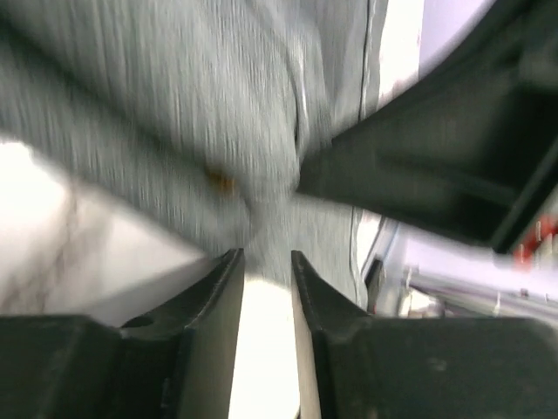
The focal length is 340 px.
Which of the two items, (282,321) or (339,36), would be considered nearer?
(339,36)

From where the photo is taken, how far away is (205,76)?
0.081 metres

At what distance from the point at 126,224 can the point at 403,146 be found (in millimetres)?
94

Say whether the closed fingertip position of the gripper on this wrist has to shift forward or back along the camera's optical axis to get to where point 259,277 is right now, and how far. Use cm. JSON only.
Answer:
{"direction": "forward", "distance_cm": 2.9}

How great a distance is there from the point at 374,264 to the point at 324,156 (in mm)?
339

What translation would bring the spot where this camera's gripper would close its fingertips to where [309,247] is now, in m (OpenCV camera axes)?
(0.026, 0.004, 0.081)

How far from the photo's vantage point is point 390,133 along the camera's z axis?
0.382 ft

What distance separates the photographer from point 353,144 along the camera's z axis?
119mm

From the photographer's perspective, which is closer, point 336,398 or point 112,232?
point 336,398

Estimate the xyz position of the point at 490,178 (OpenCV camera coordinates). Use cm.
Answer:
(7.5, -1.3, 12.1)

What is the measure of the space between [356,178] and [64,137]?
3.60 inches

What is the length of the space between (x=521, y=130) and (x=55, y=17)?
136 millimetres

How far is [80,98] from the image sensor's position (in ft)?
0.258

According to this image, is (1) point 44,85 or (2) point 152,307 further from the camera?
(2) point 152,307

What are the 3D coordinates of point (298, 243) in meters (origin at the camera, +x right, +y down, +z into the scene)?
(0.011, 0.018, 0.210)

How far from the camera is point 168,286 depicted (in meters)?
0.121

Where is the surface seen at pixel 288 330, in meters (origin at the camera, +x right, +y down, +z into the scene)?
(0.005, 0.079, 0.232)

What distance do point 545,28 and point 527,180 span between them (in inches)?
1.76

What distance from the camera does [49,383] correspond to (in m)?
0.030

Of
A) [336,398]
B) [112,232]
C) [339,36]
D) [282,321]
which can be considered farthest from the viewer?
[282,321]

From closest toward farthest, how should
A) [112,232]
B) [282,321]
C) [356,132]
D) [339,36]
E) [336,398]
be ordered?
[336,398], [112,232], [356,132], [339,36], [282,321]

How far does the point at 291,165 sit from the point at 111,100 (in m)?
0.059

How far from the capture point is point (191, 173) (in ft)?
0.371

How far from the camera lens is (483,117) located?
0.112 m

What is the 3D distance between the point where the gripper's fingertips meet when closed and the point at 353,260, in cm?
20.2

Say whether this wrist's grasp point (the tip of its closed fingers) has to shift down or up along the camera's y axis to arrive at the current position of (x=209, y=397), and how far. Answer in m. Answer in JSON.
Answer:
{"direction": "down", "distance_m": 0.024}

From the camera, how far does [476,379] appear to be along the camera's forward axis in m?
0.030
